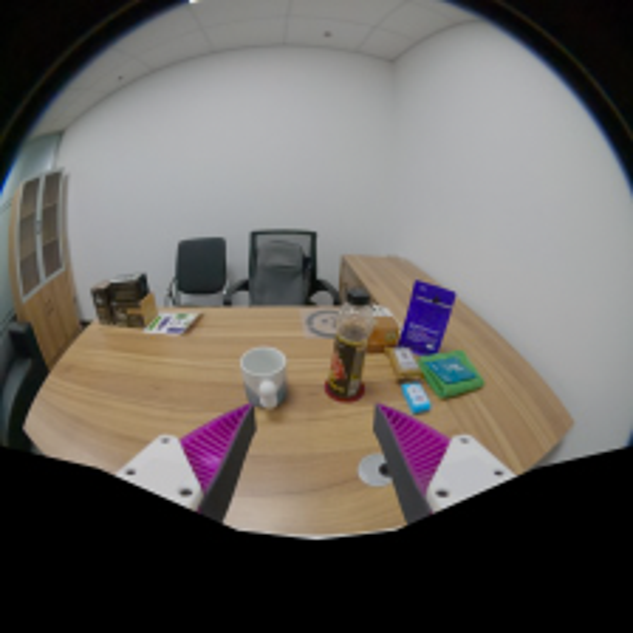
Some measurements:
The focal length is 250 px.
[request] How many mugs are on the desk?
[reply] There is one mug on the desk.
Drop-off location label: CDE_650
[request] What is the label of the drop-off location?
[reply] The drop-off location label is CDE_650.
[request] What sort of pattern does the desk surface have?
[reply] It has a light brown wood-grain pattern.
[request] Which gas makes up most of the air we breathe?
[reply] Nitrogen
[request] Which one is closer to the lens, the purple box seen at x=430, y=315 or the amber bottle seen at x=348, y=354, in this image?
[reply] amber bottle
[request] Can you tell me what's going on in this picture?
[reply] A two-jawed gripper faces an office desk holding a mug, a bottle and several small packages, with chairs and plain white walls behind.
